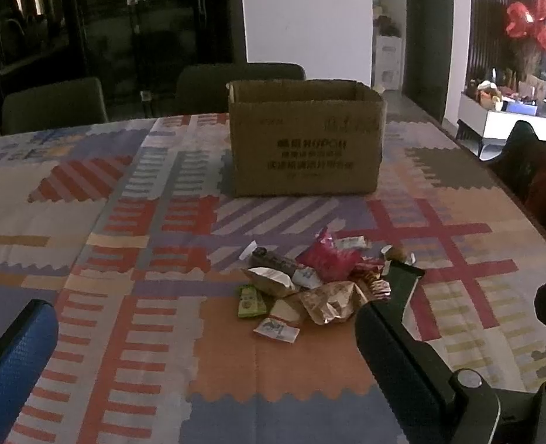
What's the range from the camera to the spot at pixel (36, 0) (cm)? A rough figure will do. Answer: approximately 141 cm
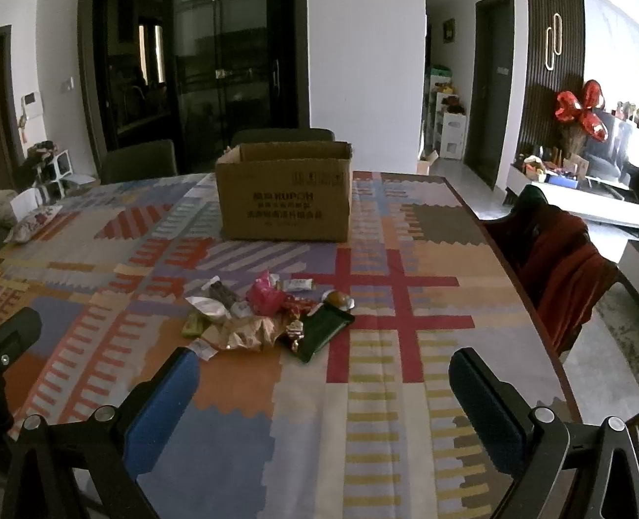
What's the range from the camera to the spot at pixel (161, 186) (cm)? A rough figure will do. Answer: approximately 85 cm
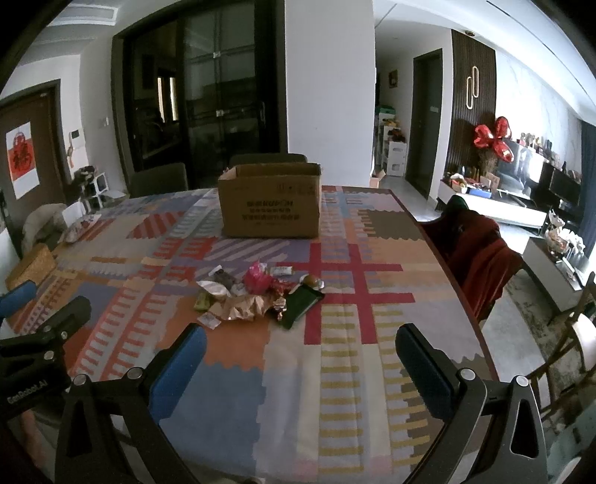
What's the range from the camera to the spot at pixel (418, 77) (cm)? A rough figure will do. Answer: approximately 231 cm
